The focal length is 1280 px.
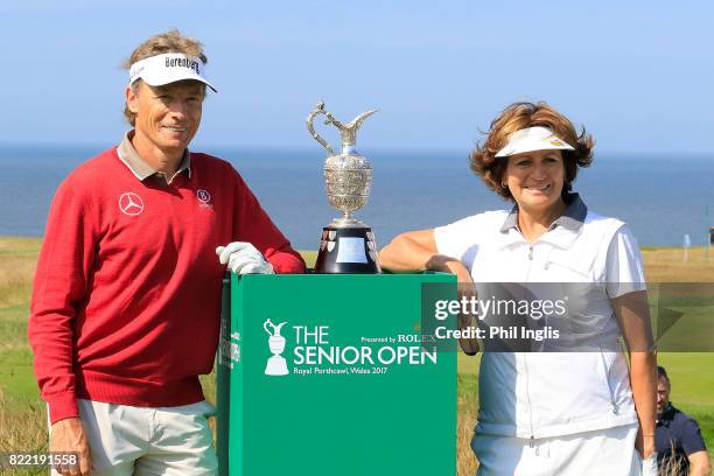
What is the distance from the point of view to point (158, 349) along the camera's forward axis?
4102mm

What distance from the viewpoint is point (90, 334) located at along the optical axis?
4.10 m

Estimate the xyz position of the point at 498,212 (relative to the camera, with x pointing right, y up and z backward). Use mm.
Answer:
(483, 86, -4371)

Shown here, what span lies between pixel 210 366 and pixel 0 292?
41.4 feet

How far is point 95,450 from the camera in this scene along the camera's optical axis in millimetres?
4129

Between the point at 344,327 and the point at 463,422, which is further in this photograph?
the point at 463,422

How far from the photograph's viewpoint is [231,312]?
4129 mm

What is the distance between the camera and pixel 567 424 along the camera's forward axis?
4.08 meters

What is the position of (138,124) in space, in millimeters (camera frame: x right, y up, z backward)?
(-713, 371, -4180)

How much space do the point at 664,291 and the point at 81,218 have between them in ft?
9.25

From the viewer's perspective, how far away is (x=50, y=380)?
404cm

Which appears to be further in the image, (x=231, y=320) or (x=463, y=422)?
(x=463, y=422)

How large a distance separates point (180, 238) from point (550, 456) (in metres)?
1.37

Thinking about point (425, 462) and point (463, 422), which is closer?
point (425, 462)

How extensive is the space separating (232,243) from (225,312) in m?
0.30

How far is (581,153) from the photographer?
166 inches

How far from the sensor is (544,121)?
415cm

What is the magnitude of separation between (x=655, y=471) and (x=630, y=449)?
19 cm

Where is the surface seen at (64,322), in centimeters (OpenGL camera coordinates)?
(-93, -27, -406)

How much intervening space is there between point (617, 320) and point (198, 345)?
1358mm

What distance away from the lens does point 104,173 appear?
161 inches
